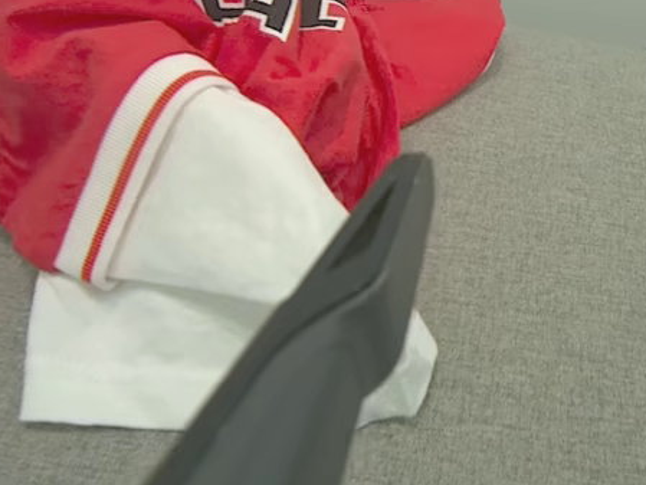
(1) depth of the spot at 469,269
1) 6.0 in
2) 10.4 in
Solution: 2
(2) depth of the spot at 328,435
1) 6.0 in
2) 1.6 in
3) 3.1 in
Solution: 3
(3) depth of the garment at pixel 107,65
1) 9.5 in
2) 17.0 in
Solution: 1
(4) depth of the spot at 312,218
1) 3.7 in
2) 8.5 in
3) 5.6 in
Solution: 2
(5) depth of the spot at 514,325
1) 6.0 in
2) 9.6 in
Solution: 2
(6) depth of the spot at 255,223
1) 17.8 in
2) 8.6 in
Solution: 2
